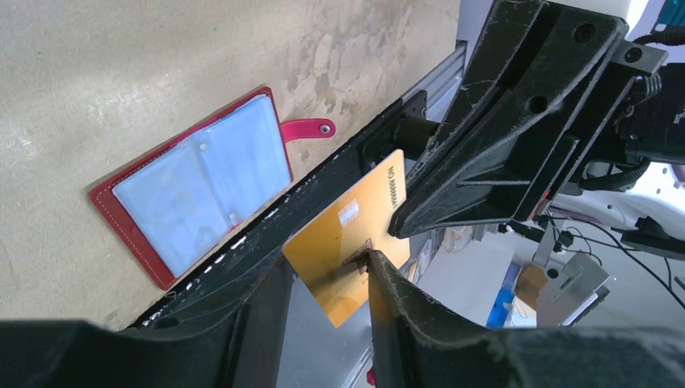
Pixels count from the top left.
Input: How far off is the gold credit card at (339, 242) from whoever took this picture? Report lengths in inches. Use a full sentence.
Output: The camera is separated from the gold credit card at (339, 242) by 5.1 inches.
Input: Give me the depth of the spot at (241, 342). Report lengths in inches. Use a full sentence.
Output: Looking through the camera, the spot at (241, 342) is about 2.9 inches away.
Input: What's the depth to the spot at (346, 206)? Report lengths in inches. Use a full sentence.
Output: The spot at (346, 206) has a depth from the camera of 4.8 inches.
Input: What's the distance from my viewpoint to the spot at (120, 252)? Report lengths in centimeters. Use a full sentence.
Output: From the lens, the spot at (120, 252) is about 23.7 centimeters away.
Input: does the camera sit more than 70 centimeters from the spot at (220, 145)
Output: no
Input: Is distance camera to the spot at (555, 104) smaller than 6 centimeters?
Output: no
